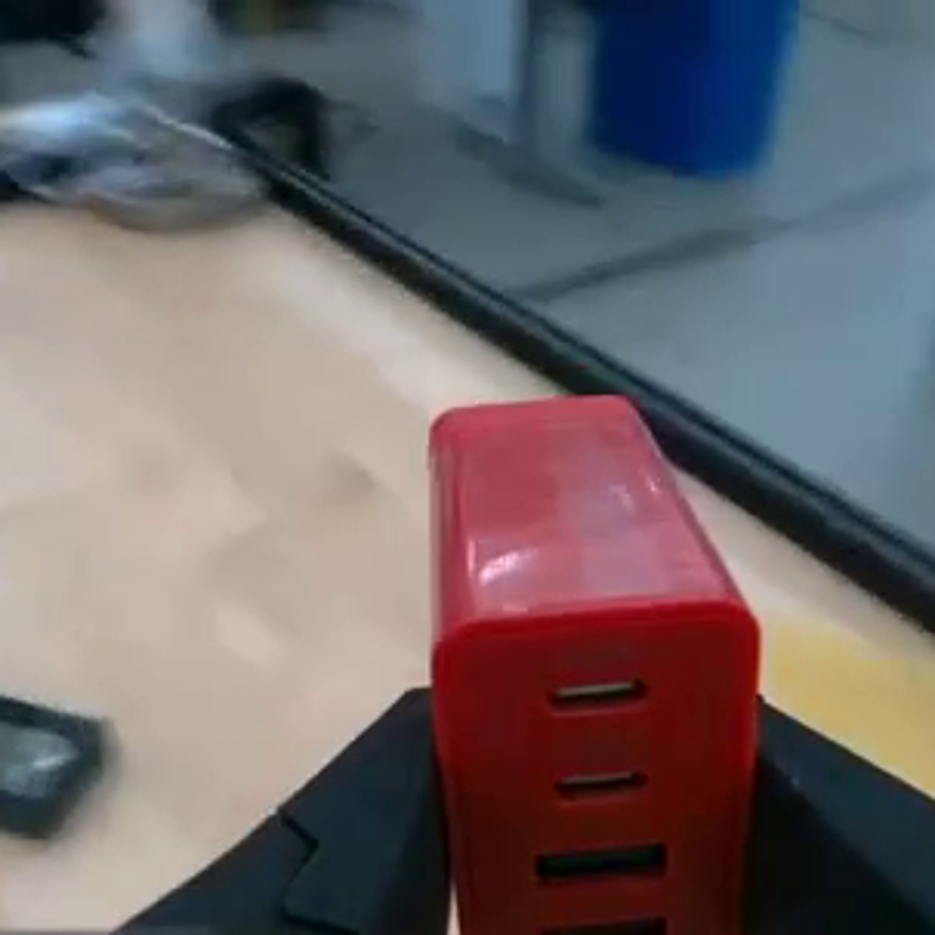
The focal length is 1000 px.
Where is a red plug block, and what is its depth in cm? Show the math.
Position in the image: (597, 634)
Edges: (433, 704), (754, 701)
Apparent span = √((754 − 433)² + (704 − 701)²) = 321 px
Physical span ≈ 2.7 cm
Depth = focal length × physical span ÷ apparent span = 1000 × 2.7 ÷ 321 = 8.4 cm
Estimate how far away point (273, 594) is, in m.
0.355
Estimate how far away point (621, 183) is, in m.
3.122
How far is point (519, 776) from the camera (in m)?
0.086
